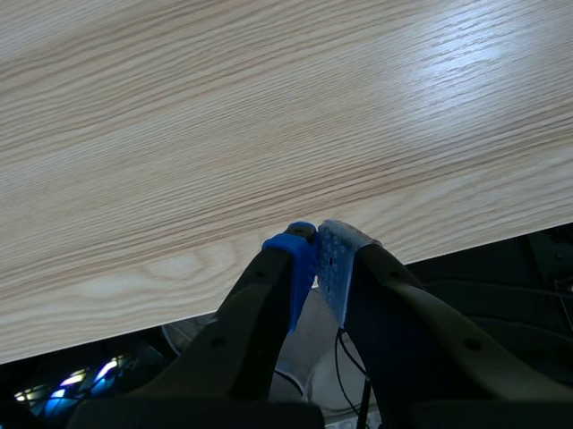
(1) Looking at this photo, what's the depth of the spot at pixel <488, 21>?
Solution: 17.2 cm
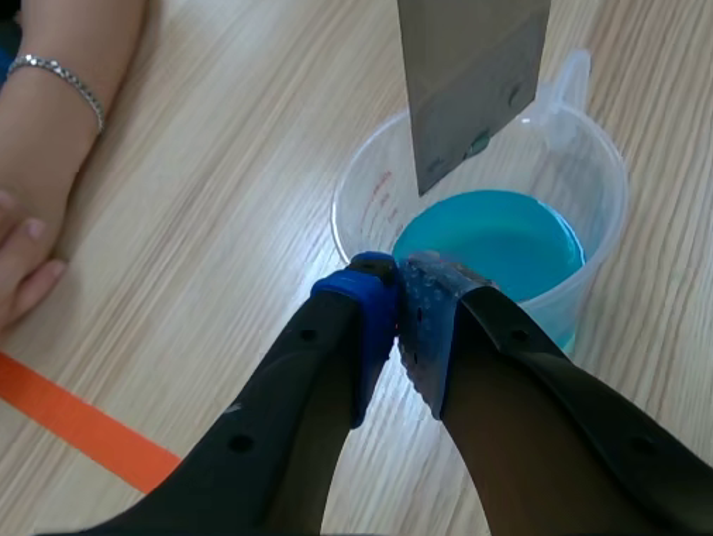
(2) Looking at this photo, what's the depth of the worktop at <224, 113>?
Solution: 36.4 cm
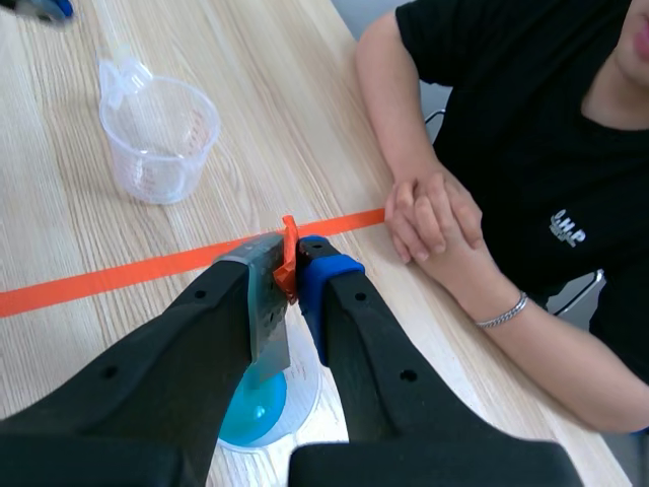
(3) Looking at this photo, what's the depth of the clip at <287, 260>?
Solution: 12.3 cm
